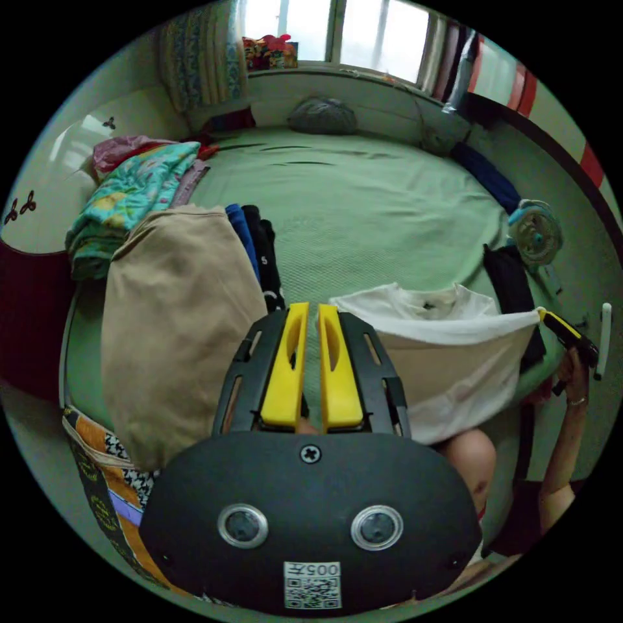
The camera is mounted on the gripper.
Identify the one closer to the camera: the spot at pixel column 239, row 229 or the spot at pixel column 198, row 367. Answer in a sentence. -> Of the spot at pixel column 239, row 229 and the spot at pixel column 198, row 367, the one in front from the camera's view is the spot at pixel column 198, row 367.
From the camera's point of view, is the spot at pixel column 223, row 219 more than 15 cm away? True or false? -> True
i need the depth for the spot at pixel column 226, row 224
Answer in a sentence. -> The picture puts the spot at pixel column 226, row 224 at a depth of 26.3 cm.
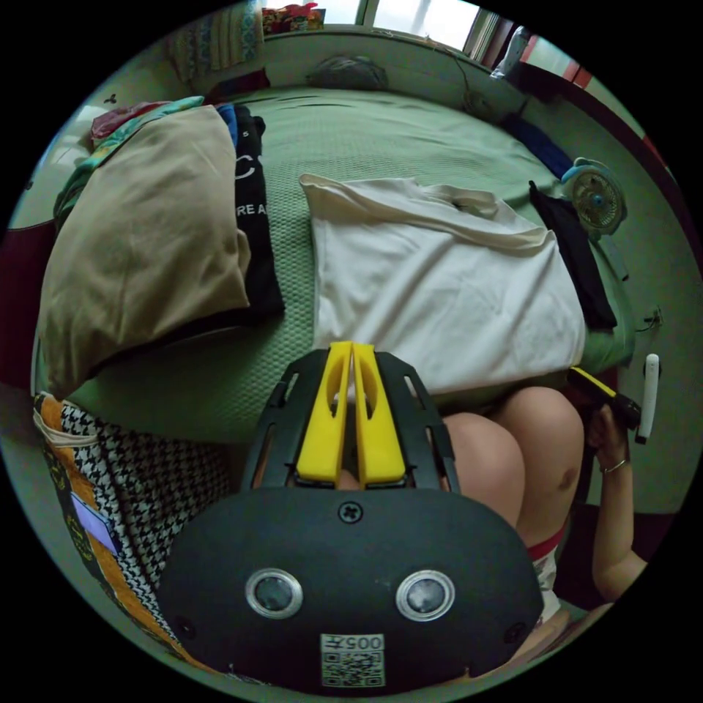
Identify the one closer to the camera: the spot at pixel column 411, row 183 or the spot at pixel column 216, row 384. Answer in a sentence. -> Of the spot at pixel column 411, row 183 and the spot at pixel column 216, row 384, the one in front from the camera's view is the spot at pixel column 216, row 384.
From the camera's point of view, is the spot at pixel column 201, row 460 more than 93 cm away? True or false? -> False
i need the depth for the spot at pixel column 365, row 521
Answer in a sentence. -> The picture puts the spot at pixel column 365, row 521 at a depth of 4.5 cm.
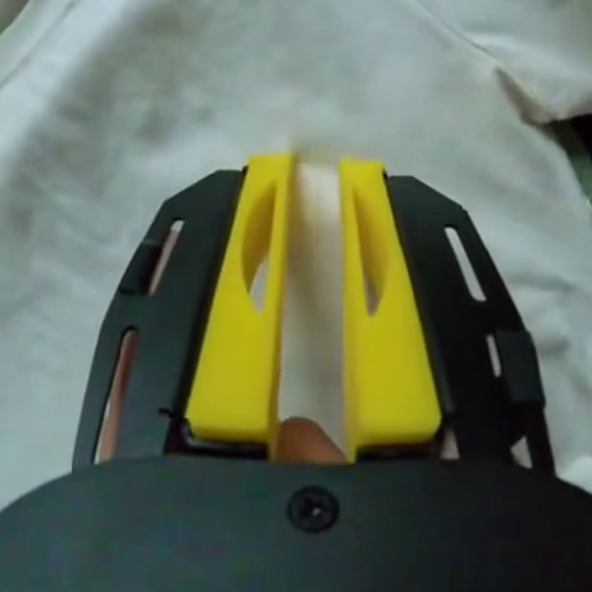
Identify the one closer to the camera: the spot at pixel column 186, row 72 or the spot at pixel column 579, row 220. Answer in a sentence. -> Of the spot at pixel column 186, row 72 and the spot at pixel column 579, row 220, the one in front from the camera's view is the spot at pixel column 186, row 72.
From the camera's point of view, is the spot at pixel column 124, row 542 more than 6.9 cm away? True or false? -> False
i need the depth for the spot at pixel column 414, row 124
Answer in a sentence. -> The picture puts the spot at pixel column 414, row 124 at a depth of 20.9 cm.
